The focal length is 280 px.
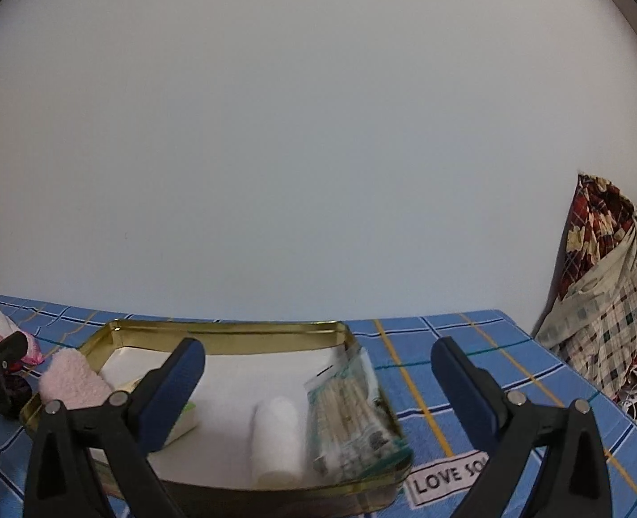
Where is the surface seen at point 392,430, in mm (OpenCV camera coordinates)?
(45, 104, 139)

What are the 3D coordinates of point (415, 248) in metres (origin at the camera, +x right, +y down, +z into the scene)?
(0.146, -0.017, 0.395)

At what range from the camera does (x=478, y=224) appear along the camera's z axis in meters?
0.389

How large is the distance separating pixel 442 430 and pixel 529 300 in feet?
1.416

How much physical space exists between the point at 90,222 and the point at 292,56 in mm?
412

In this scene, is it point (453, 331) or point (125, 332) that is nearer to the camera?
point (125, 332)

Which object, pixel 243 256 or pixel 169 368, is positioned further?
pixel 243 256

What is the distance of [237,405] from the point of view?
0.225 m

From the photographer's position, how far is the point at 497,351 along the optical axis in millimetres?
310

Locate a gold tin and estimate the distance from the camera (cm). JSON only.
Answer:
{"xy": [231, 343], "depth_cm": 29.7}

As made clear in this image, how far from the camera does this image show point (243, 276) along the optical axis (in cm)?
38.8

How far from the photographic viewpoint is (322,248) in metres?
0.385

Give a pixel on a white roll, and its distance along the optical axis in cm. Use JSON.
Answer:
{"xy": [278, 437], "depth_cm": 16.9}

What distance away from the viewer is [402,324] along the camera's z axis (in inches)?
15.88

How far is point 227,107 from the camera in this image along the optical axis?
31.5cm

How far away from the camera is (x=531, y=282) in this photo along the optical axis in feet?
1.427

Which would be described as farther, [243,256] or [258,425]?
[243,256]

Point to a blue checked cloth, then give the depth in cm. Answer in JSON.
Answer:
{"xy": [481, 358], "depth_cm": 29.6}

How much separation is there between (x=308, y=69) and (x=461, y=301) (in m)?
0.441

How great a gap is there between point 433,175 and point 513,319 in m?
0.363
